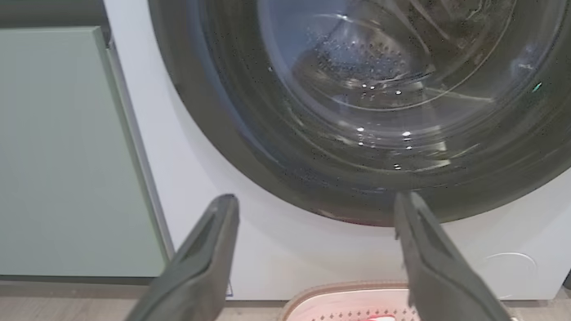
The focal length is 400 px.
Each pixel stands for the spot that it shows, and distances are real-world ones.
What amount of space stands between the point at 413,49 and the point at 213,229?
0.40m

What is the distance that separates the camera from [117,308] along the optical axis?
2.394ft

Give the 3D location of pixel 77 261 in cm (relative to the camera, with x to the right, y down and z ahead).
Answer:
(-31.7, 15.5, 64.7)

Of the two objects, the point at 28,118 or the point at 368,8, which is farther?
the point at 28,118

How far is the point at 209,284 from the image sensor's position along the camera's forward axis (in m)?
0.09

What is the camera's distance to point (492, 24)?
0.41 meters

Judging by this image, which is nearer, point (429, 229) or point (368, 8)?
point (429, 229)

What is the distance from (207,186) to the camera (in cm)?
53.7

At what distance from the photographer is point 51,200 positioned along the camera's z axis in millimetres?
577

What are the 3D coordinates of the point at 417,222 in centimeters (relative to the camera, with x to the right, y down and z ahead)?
(3.1, 1.5, 9.3)

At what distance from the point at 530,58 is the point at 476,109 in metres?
0.08

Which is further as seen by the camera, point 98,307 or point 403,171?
point 98,307

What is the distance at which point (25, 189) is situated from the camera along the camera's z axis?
1.862ft

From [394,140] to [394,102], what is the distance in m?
0.05

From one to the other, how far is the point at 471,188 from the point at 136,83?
0.40 meters

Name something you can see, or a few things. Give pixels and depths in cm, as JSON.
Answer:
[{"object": "white washing machine", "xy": [150, 144], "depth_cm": 50.6}, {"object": "cream perforated basket", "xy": [331, 307], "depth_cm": 53.9}]

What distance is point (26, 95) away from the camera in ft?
1.58

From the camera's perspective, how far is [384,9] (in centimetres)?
41.7
